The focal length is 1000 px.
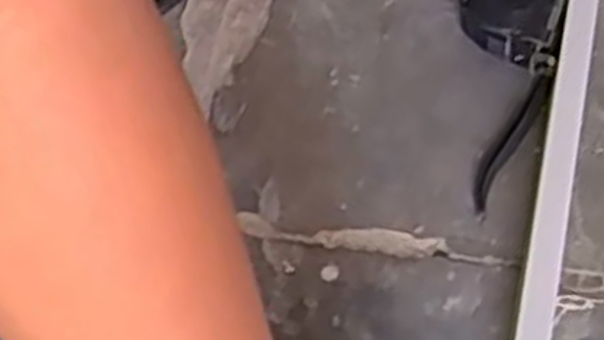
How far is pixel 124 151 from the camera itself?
241 millimetres

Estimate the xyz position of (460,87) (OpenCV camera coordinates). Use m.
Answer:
(0.089, -0.046, 0.554)

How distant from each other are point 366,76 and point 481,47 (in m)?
0.067

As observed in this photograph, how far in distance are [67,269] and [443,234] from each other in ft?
0.960

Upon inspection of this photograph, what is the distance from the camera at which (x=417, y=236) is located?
0.514 meters

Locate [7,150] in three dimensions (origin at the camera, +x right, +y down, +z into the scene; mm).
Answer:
(-64, -5, 232)

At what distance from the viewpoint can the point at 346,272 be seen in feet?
1.671

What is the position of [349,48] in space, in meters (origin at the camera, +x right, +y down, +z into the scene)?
(0.027, -0.070, 0.578)

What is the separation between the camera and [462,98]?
550mm

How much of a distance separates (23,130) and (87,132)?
1.3cm

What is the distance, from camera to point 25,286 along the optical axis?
10.02 inches

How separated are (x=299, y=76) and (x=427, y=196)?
0.106 m

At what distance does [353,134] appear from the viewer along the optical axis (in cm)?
54.4

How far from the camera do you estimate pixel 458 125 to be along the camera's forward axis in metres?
0.541

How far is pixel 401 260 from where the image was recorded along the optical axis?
511 mm

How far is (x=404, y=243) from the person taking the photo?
1.686 feet
